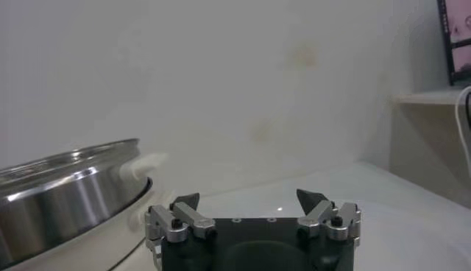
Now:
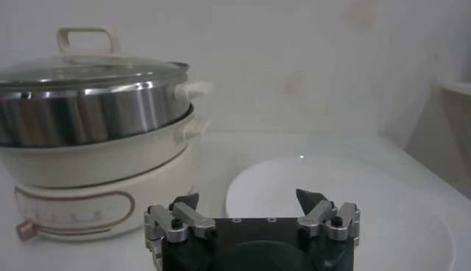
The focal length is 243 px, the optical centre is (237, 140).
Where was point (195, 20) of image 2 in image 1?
[150, 93]
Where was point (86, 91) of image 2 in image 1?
[10, 198]
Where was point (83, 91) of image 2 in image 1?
[6, 199]
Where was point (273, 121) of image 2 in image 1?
[251, 173]
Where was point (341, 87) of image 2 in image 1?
[307, 123]
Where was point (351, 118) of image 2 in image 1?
[326, 150]
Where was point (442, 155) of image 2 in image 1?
[425, 164]
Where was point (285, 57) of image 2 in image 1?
[245, 108]
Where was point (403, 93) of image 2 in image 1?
[367, 115]
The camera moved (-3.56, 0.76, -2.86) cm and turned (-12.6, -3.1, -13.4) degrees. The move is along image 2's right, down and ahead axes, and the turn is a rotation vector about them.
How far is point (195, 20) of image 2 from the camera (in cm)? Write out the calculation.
Match in image 1: (150, 93)
Lens distortion: small
Corrected for the turn = (150, 93) rotated by (12.6, 3.1, 13.4) degrees = (179, 17)
Disparity in x = 179 - 195 = -16 px
Pixels from centre = 179 - 237 = -58 px
Depth = (focal length * move right - pixels from centre * move ahead) / disparity = (243 * (-3.56) - (-58) * (-2.86)) / (-16) = (-865.08 - 165.88) / (-16) = -1030.96 / (-16) = 64.4 cm
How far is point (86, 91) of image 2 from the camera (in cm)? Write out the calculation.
Match in image 1: (10, 198)
Lens distortion: small
Corrected for the turn = (10, 198) rotated by (12.6, 3.1, 13.4) degrees = (33, 93)
Disparity in x = 33 - 86 = -53 px
Pixels from centre = 33 - 237 = -204 px
Depth = (focal length * move right - pixels from centre * move ahead) / disparity = (243 * (-3.56) - (-204) * (-2.86)) / (-53) = (-865.08 - 583.44) / (-53) = -1448.52 / (-53) = 27.3 cm
